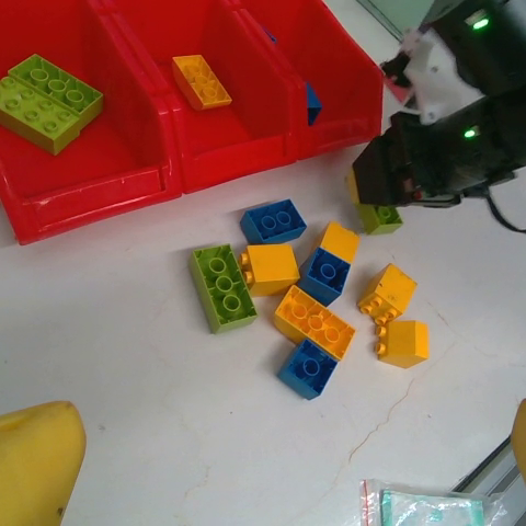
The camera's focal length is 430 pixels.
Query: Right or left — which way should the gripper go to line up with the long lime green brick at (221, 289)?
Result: left
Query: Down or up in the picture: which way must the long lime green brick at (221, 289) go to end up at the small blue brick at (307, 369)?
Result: down
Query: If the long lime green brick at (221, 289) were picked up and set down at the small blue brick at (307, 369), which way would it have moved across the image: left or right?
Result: right
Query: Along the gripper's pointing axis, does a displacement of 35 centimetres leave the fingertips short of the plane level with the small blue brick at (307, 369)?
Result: no
